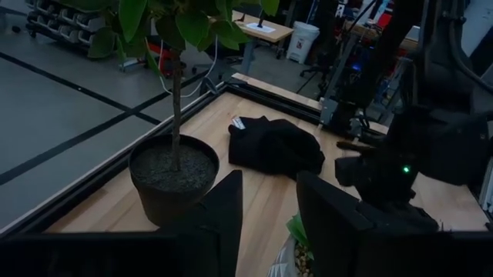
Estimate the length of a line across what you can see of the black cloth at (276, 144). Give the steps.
Actual size ≈ 12.2 cm
Edge pixels: (270, 173), (282, 119)
Size in the image = sqrt((282 - 270)^2 + (173 - 119)^2) = 55 px
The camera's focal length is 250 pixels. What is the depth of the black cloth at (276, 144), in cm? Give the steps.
Distance = focal length * actual size / size in the image = 250 * 12.2 / 55 = 55.5 cm
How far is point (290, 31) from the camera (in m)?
2.48
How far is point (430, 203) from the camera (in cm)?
56.4
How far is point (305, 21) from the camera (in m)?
4.50
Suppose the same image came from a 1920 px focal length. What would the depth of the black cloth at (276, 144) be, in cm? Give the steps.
Distance = focal length * actual size / size in the image = 1920 * 12.2 / 55 = 425.9 cm
